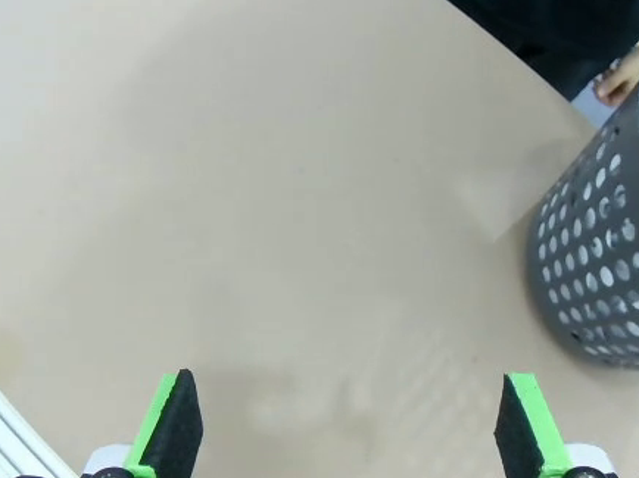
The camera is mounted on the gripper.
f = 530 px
- How far from the basket near (602, 252) is pixel (52, 243), in cm? Answer in JSON.
- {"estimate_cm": 42.6}
- How far from pixel (610, 291) is pixel (504, 127), in cm? Answer in JSON.
- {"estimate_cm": 23.2}
- How far from pixel (81, 97) is pixel (627, 234), in cm? Answer in JSON.
- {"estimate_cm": 46.2}
- How far from pixel (193, 119) is pixel (569, 412), in cm? Answer in JSON.
- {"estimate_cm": 43.2}
